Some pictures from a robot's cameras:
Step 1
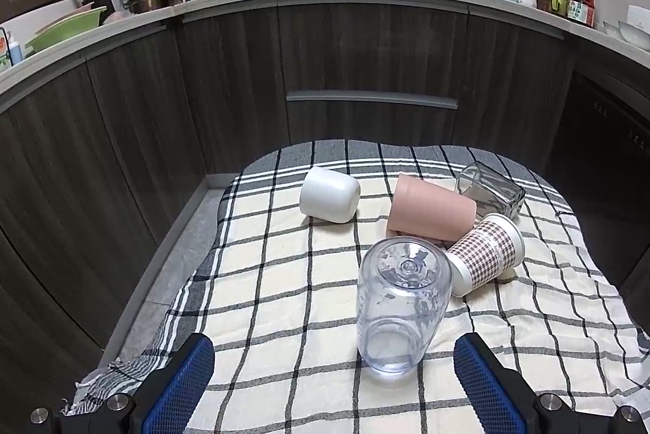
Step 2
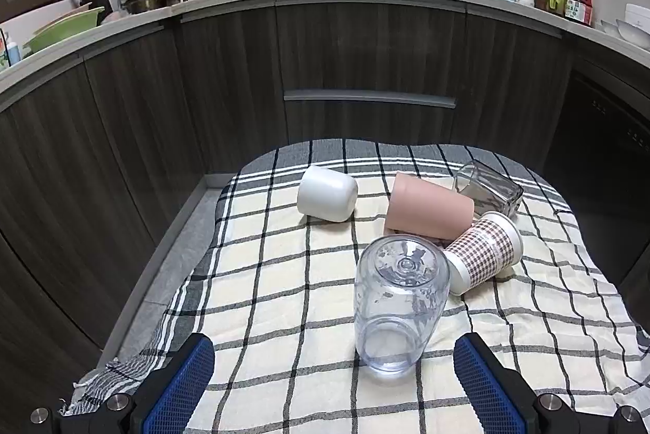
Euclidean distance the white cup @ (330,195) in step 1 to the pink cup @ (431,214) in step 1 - 5.0 inches
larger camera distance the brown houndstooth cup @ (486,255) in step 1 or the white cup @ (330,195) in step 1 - The white cup
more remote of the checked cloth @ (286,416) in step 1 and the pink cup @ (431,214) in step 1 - The pink cup
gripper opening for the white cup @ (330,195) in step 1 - 3.0 inches
